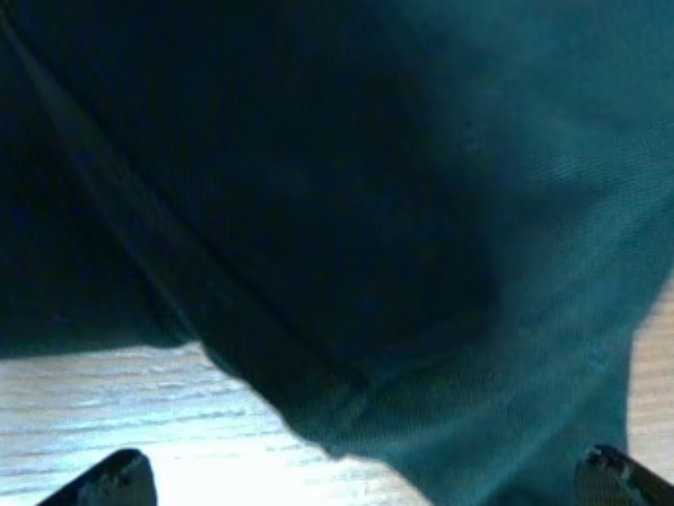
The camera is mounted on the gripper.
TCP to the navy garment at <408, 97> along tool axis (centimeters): 11
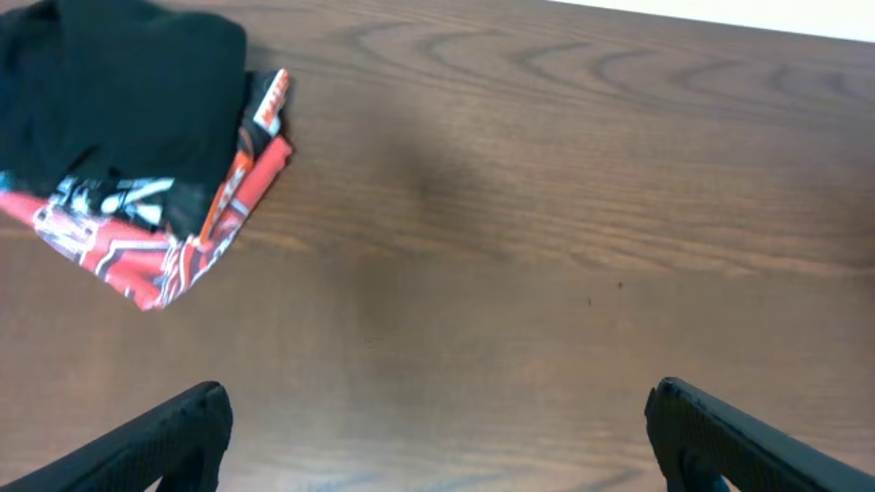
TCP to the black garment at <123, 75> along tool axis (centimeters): 27
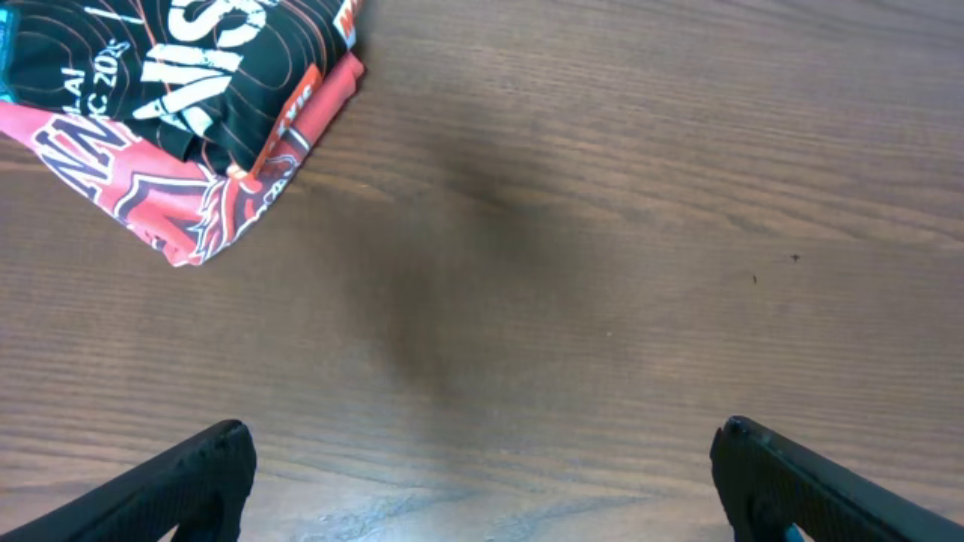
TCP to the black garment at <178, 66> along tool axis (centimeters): 21
